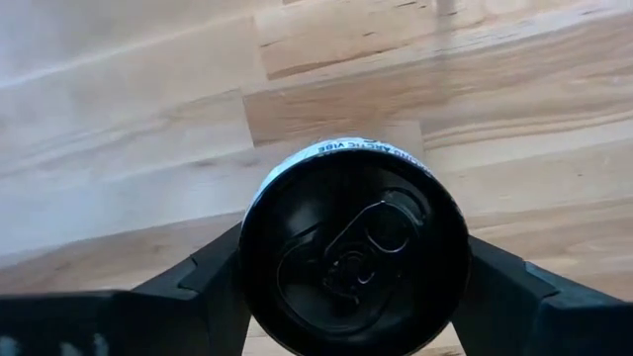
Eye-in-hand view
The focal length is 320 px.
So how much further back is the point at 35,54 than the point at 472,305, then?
0.166 m.
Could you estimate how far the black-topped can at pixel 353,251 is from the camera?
0.084 m.
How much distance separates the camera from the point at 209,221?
0.253 m.
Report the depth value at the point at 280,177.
0.083 m.
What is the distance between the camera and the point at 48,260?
0.278 m.
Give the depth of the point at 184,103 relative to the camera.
0.239 m.
